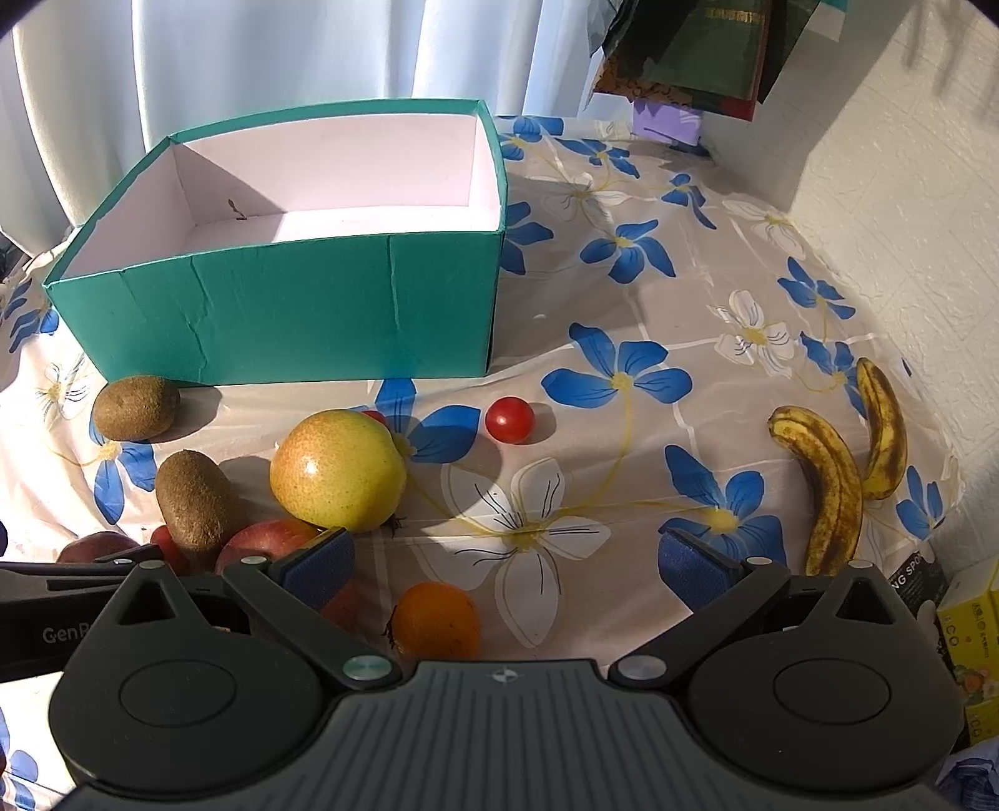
Would you mind estimating how wide the cherry tomato at pixel 509,420 is?
Answer:
around 28 millimetres
Which one is less deep in the scene, the cherry tomato at pixel 509,420 or the yellow pear at pixel 338,470?
Answer:
the yellow pear
Which is closer to the camera if you compare the flowered tablecloth at pixel 625,325 and the small orange at pixel 434,618?
Answer:
the small orange
From the flowered tablecloth at pixel 625,325, how far is the cherry tomato at pixel 509,420?
Answer:
around 133 millimetres
